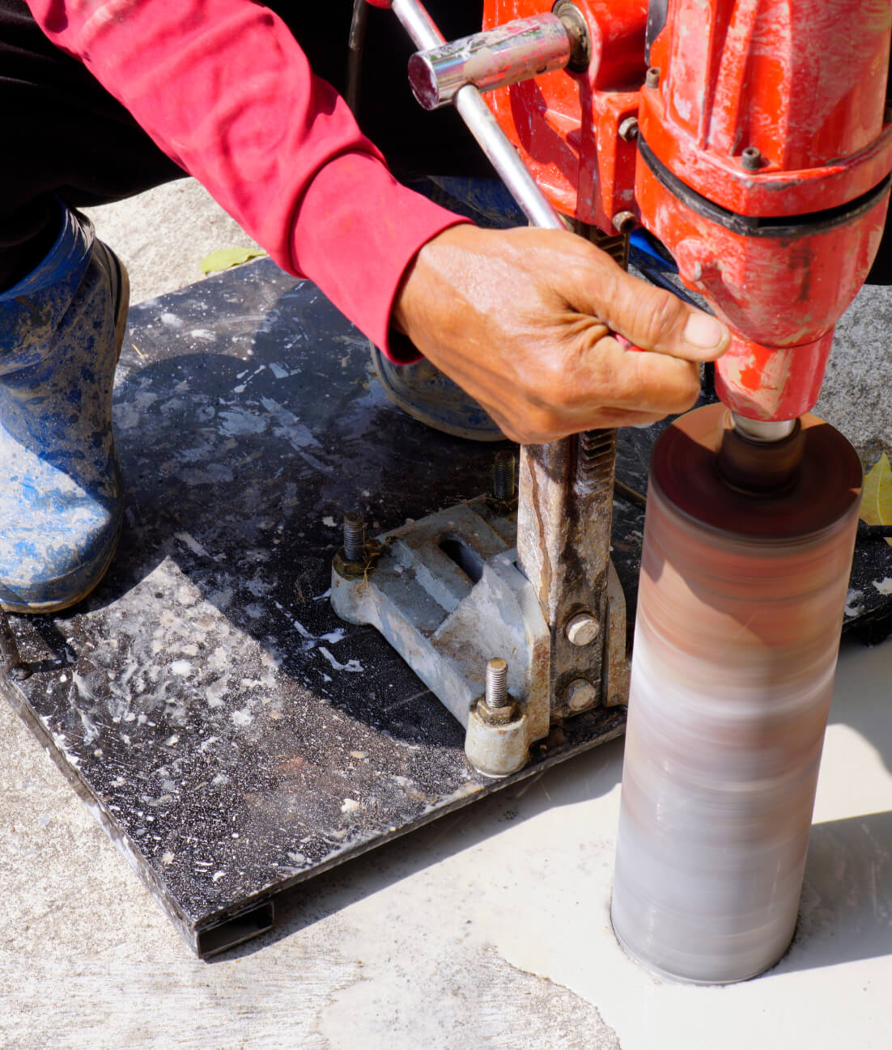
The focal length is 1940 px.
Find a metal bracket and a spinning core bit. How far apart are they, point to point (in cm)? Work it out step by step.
Metal bracket: at (474, 624), depth ≈ 150.7 cm
Spinning core bit: at (729, 690), depth ≈ 121.2 cm
Difference across the image ≈ 15.7 cm
Depth difference = 150.7 - 121.2 = 29.5 cm
Straight-line distance = √(difference across the image² + depth difference²) = √(15.7² + 29.5²) = 33.4 cm
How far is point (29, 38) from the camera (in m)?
1.43
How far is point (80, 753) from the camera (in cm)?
150.7
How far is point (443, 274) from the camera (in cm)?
114.5
